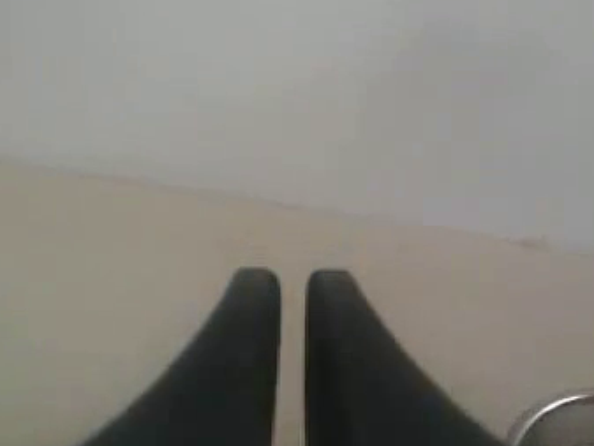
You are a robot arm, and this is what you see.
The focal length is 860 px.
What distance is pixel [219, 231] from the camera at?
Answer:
It's roughly 67.8 centimeters from the lens.
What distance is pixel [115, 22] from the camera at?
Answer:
It's roughly 65.5 centimeters from the lens.
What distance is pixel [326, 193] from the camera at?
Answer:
It's roughly 73.7 centimeters from the lens.
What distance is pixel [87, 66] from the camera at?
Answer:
It's roughly 67.2 centimeters from the lens.
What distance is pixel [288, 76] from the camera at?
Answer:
It's roughly 68.2 centimeters from the lens.
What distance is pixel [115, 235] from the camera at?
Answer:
It's roughly 63.8 centimeters from the lens.
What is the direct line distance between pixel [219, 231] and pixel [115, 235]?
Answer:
It's about 8.2 centimeters.
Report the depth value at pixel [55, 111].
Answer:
Close to 69.0 centimeters.
